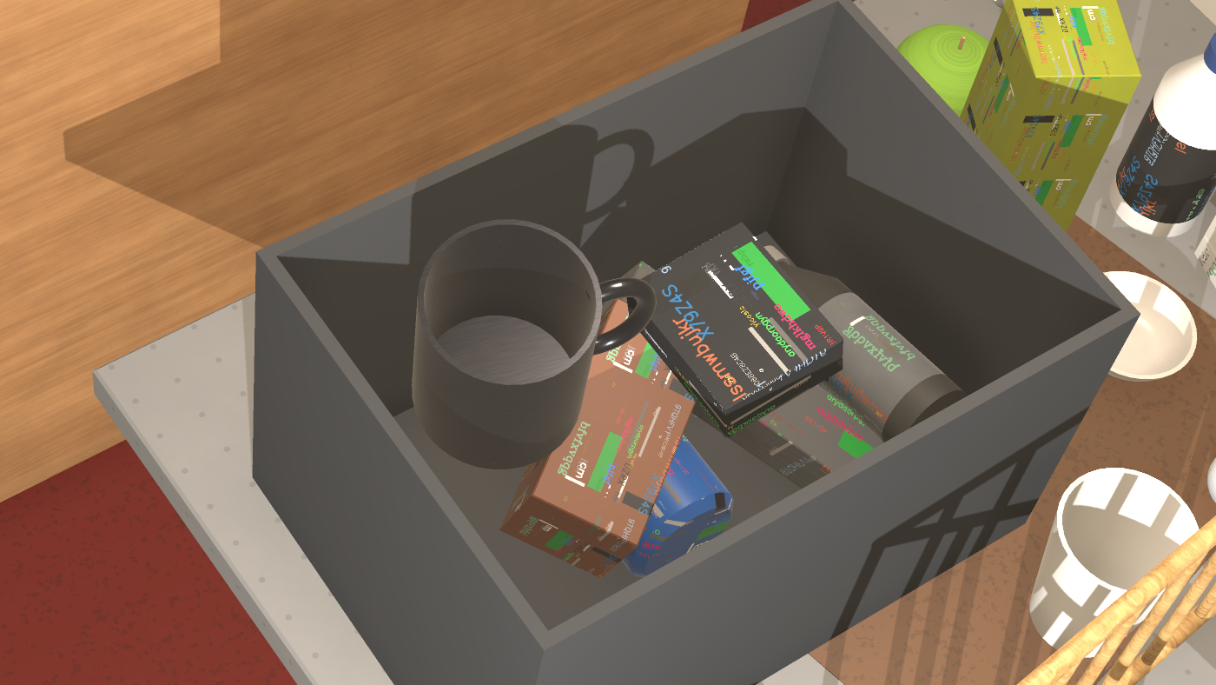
**Question:** The cup near (1108, 543) is how far from the camera? A rough figure will do. Say it as you would aloud.
**Answer:** One hundred thirty-seven centimetres

**Question:** Point (894, 324) is how far from the camera? A rough figure will do. Say it as you would aloud.
**Answer:** One hundred forty-three centimetres

**Question:** Point (1057, 679) is how far from the camera? A rough figure will do. Say it as you would aloud.
**Answer:** One hundred eleven centimetres

**Question:** The box near (738, 330) is how far from the camera? A rough figure will do. Say it as you would aloud.
**Answer:** One hundred twenty-three centimetres

**Question:** Point (1148, 356) is how far from the camera? A rough figure will do. Say it as you would aloud.
**Answer:** One hundred forty-nine centimetres

**Question:** Point (1046, 162) is how far from the camera? A rough figure will do. Say it as you would aloud.
**Answer:** One hundred forty-five centimetres

**Question:** I want the one farther from the camera, point (274, 168) or the mug near (511, 330).
**Answer:** Point (274, 168)

